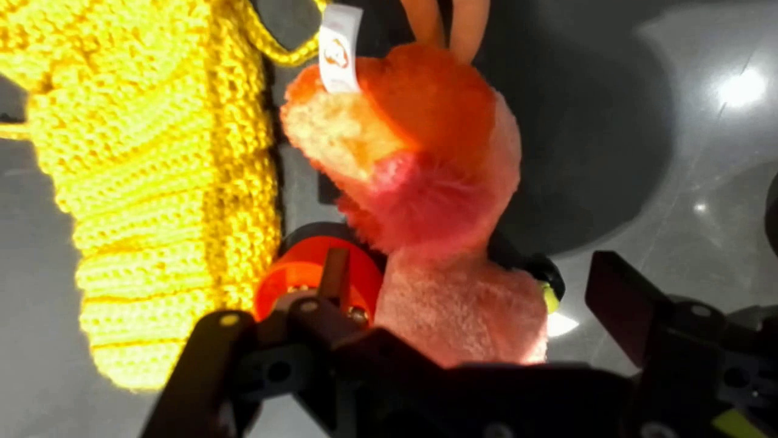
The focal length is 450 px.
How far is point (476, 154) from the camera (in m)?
0.175
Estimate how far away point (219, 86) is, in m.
0.207
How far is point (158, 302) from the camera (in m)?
0.223
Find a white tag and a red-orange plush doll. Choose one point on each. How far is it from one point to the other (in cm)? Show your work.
White tag: at (341, 17), depth ~ 16.4 cm
Red-orange plush doll: at (411, 142), depth ~ 17.1 cm
Difference across the image ~ 5.2 cm
Depth difference = 17.1 - 16.4 = 0.7 cm
Total distance = sqrt(difference across the image**2 + depth difference**2) = sqrt(5.2**2 + 0.7**2) = 5.2 cm
